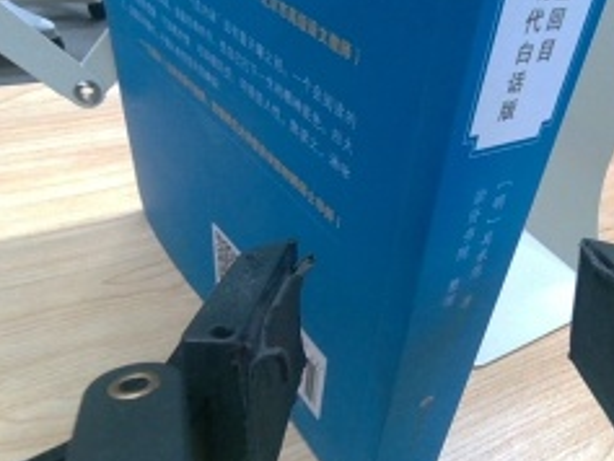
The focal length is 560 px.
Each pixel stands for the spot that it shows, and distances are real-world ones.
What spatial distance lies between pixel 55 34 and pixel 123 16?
5.989 feet

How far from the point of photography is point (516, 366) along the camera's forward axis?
0.675 ft

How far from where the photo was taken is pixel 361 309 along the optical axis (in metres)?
0.119

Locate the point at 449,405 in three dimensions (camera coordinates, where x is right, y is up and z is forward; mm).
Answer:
(38, -46, 143)

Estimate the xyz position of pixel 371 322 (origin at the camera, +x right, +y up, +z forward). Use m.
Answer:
(0.014, -0.020, 0.118)

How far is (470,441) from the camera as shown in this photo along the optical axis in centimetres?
17.9

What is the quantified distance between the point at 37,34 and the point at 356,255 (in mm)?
161

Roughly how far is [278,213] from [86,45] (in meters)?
1.972

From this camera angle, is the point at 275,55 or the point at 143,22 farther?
the point at 143,22

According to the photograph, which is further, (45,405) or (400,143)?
(45,405)

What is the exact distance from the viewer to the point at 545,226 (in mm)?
255

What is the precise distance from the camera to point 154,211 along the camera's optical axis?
24.1 centimetres

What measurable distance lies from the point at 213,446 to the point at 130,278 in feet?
0.553

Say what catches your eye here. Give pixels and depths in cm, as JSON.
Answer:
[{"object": "upright blue book", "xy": [348, 135], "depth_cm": 10.3}]

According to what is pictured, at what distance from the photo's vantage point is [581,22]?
8.2 centimetres

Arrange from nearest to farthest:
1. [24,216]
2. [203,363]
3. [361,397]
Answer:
[203,363], [361,397], [24,216]

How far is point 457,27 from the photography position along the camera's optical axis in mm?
76

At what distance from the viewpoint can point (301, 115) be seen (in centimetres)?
11.2
